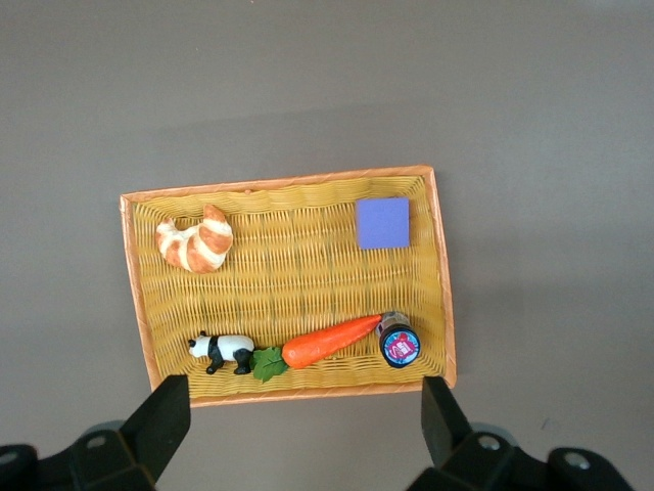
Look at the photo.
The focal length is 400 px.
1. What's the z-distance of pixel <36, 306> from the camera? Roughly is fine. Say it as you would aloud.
five hundred sixty-eight millimetres
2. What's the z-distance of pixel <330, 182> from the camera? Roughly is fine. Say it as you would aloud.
four hundred eighty-nine millimetres
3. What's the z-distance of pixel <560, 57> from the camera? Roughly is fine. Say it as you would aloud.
five hundred twenty-six millimetres
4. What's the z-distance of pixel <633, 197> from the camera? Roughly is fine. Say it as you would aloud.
five hundred thirty-nine millimetres
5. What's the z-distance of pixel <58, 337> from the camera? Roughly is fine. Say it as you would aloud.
five hundred seventy-one millimetres
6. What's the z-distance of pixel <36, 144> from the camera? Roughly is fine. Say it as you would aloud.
five hundred forty-nine millimetres
